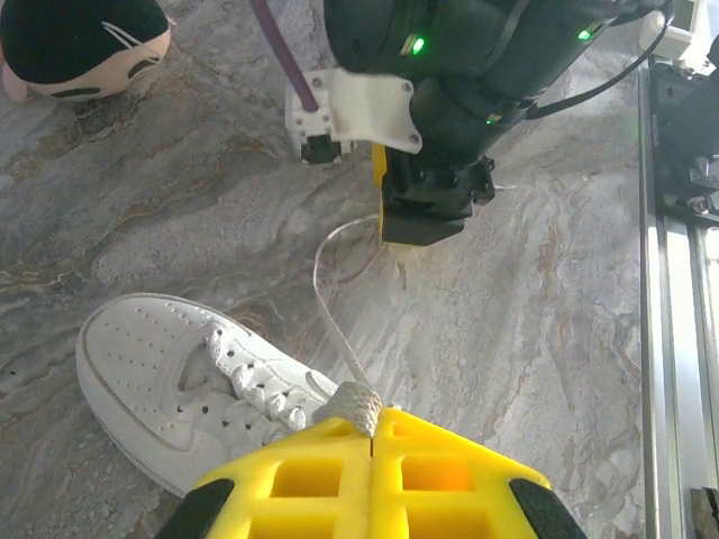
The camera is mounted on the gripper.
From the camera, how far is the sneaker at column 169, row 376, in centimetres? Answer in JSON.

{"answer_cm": 22.7}

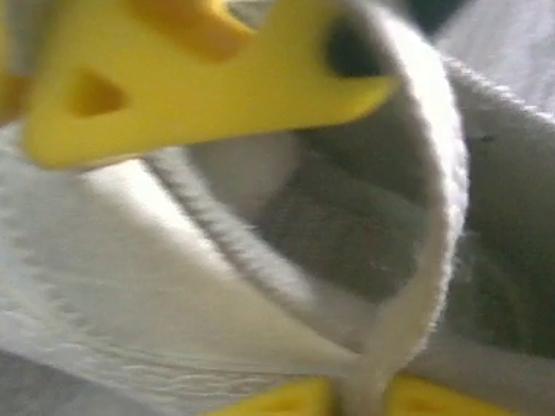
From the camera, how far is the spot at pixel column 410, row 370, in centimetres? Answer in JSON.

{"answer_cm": 8.3}

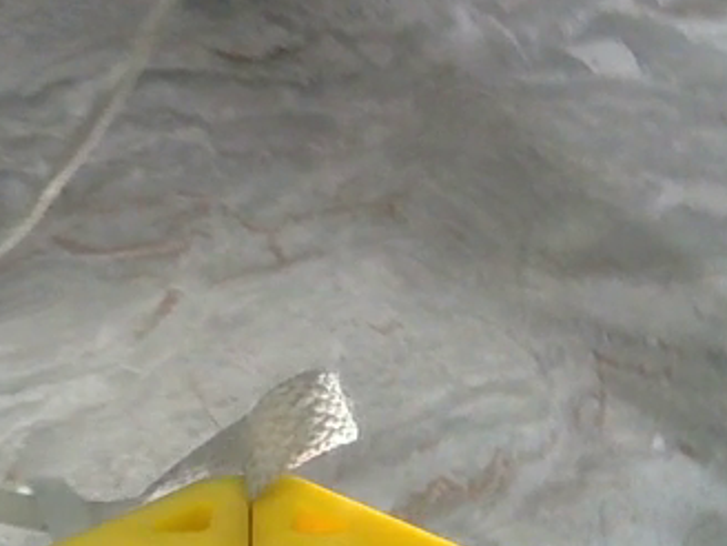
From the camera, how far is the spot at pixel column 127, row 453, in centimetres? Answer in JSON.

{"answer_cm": 31.2}

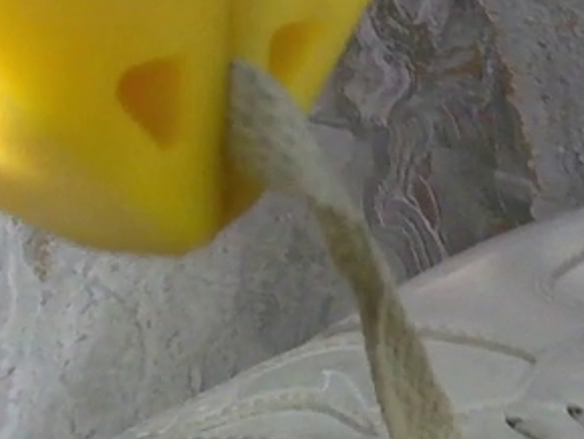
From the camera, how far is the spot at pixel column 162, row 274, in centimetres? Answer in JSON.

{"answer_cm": 21.3}

